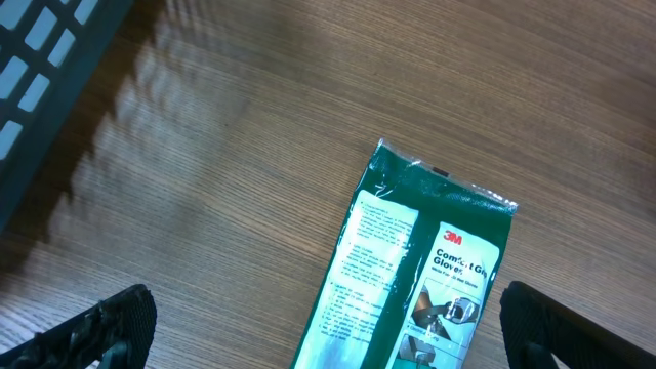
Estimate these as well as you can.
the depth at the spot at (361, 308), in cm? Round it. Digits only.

25

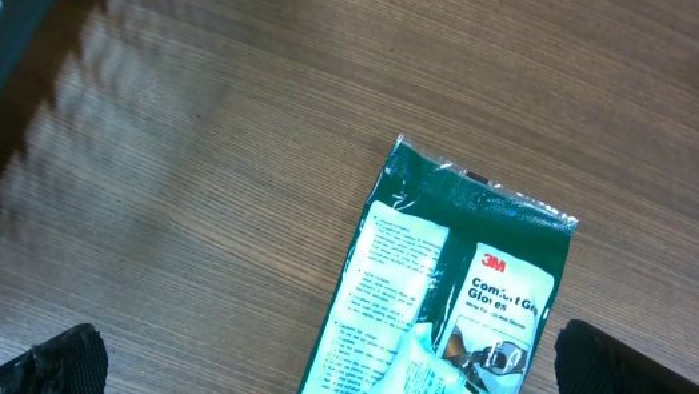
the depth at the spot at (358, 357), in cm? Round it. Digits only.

25

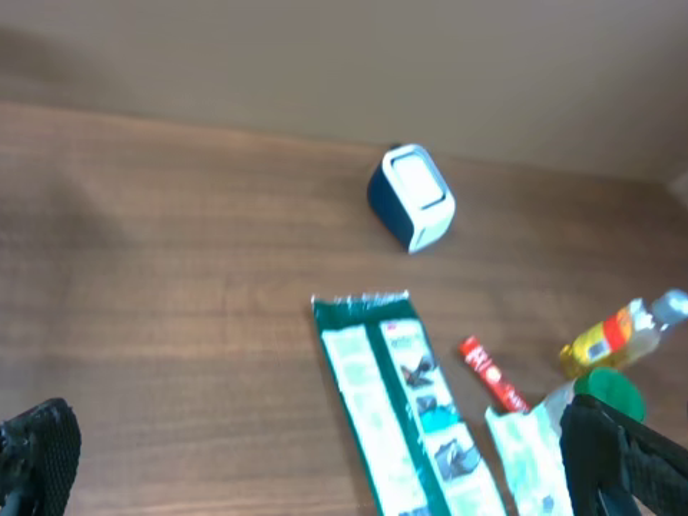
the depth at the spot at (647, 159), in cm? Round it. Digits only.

95

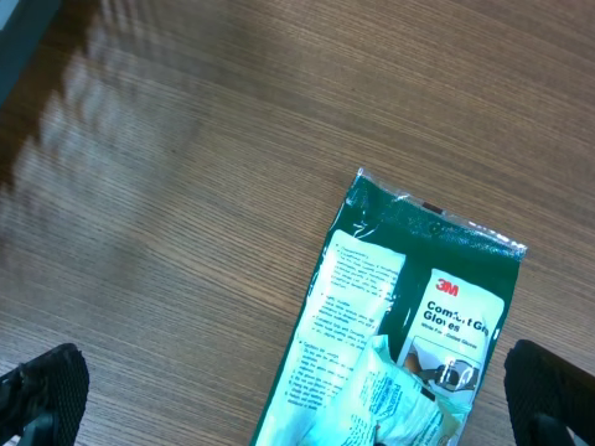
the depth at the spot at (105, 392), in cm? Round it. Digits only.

25

